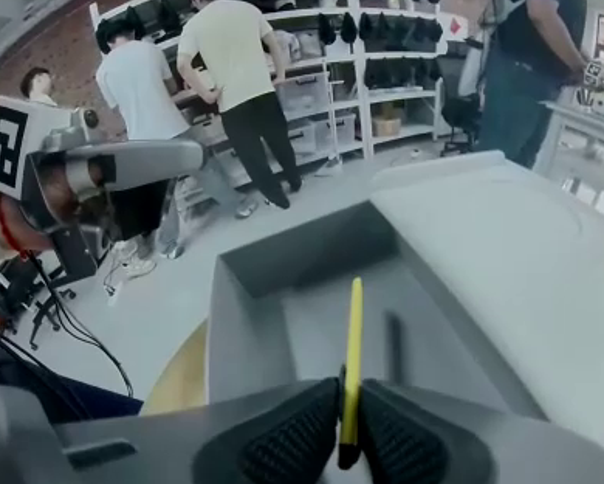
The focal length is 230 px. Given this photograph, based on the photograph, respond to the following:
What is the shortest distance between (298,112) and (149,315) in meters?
2.020

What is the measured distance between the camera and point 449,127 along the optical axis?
256.4 cm

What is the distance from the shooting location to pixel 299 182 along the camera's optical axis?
81.95 inches

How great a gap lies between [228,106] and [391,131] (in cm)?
181.0

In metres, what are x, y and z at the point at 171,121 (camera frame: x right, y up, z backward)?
(-0.841, 0.749, -1.366)

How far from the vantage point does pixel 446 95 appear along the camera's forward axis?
5.986ft

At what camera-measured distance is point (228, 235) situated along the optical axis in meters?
1.936

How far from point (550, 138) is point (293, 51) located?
1.954m

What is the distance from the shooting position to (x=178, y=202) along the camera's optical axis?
7.003ft

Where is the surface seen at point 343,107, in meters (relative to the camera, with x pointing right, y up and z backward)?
(0.357, 1.334, -2.142)

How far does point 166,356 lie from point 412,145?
124.00 inches

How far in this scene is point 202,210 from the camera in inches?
94.73

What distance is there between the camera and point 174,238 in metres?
1.818

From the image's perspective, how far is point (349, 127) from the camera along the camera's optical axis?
7.515 ft

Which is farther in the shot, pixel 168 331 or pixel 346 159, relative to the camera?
pixel 346 159

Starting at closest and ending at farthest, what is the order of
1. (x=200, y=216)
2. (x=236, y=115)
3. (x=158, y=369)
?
(x=158, y=369)
(x=236, y=115)
(x=200, y=216)

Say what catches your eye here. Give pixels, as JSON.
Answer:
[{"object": "knife", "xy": [353, 338]}, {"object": "box", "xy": [270, 262]}]
